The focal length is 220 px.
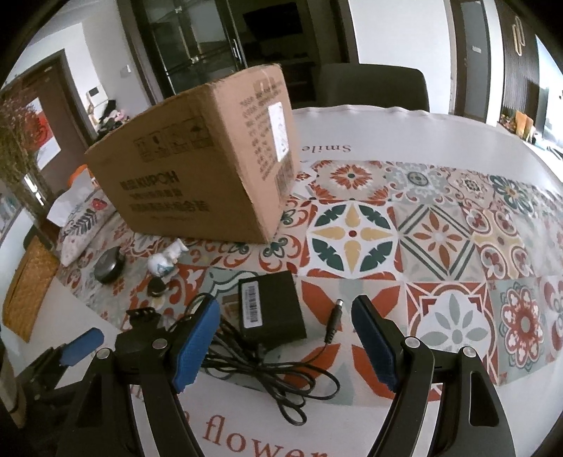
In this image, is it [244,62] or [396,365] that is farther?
[244,62]

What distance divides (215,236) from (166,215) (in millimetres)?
61

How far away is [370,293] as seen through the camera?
6.26 inches

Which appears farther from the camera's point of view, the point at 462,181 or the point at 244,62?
the point at 244,62

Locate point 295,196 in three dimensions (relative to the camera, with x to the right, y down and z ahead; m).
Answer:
(0.012, -0.055, 0.254)

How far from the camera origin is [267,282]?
0.152m

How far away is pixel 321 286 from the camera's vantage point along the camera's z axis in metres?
0.173

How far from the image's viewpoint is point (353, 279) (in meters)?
0.170

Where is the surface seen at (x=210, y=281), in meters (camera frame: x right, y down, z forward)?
(-0.071, 0.038, 0.197)

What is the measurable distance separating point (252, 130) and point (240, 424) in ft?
0.713

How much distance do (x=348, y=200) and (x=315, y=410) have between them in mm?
205

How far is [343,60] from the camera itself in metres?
1.008

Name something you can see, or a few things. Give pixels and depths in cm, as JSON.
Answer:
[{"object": "barrel plug", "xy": [333, 320], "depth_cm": 14.4}]

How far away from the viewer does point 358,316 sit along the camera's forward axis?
10.2 cm

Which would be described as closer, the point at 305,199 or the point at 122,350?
the point at 122,350

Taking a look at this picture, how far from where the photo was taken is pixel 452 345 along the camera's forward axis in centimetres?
11.3

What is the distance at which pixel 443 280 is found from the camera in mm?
148

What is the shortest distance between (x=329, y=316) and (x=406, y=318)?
0.198ft
